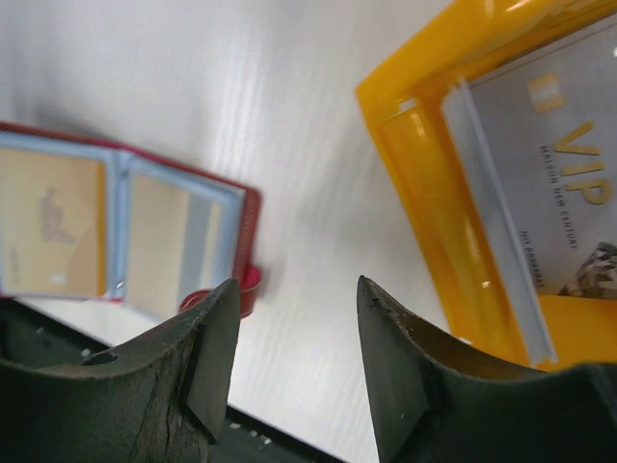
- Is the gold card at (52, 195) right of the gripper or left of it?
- left
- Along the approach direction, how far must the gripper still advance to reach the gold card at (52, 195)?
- roughly 69 mm
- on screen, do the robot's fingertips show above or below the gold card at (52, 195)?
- below
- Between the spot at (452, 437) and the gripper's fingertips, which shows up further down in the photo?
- the spot at (452, 437)
